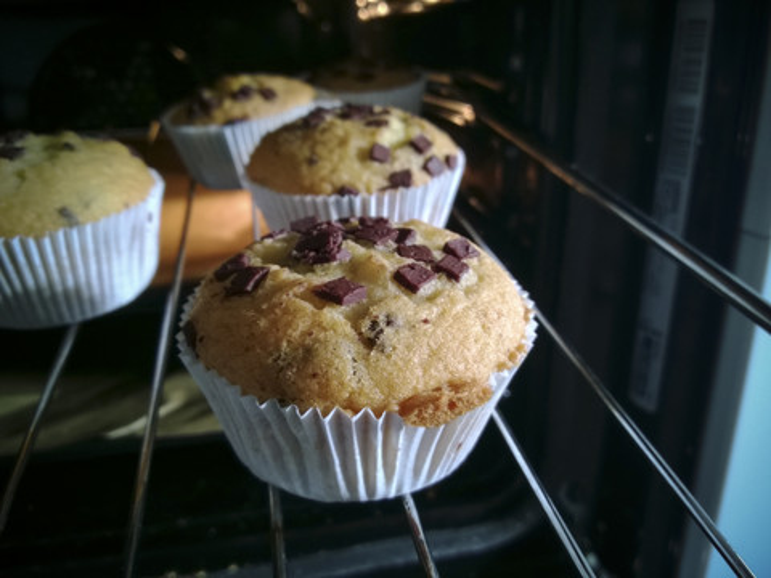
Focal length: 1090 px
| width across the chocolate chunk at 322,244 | 1.1 cm. |
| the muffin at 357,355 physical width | 7.0 cm. |
